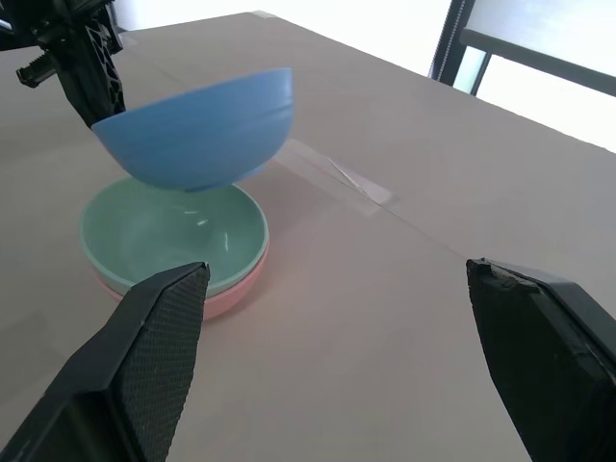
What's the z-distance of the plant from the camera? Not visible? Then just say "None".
None
